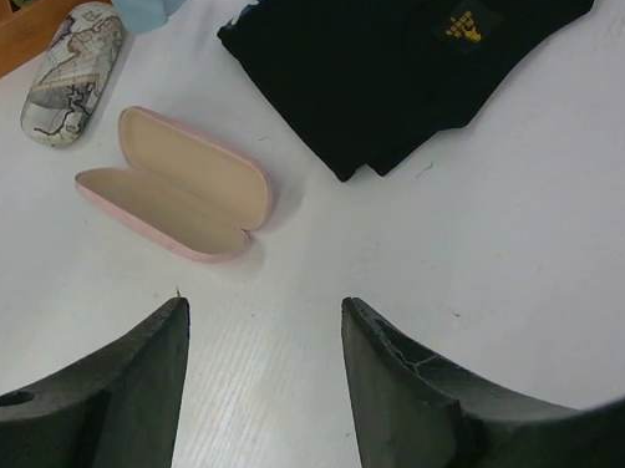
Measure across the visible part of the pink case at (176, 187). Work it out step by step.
True size ≈ 8.8 cm
Edge pixels: (148, 238), (206, 135)
Apparent size = √((206 - 148)² + (238 - 135)²) = 118 px
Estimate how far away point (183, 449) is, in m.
0.348
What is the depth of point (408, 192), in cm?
36.2
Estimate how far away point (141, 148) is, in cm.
42.1
